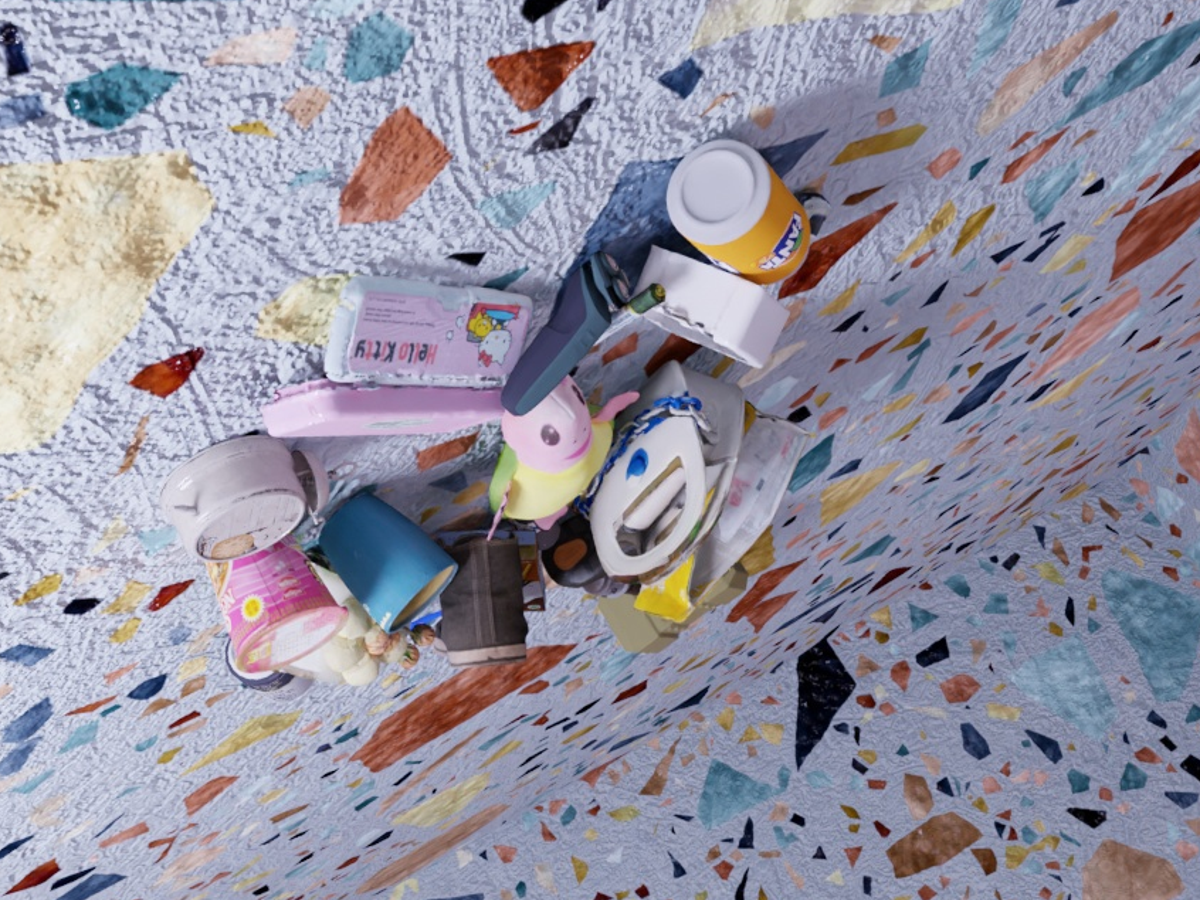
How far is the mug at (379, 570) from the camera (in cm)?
114.2
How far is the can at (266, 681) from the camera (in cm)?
127.6
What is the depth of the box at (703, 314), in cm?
104.8
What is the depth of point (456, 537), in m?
1.361
